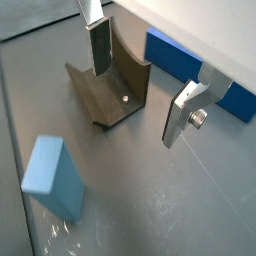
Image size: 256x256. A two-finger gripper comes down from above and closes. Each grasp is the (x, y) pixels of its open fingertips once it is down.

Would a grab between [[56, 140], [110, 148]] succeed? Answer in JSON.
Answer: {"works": false, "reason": "slips"}

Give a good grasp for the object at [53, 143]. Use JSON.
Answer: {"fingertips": [[43, 231], [63, 136]]}

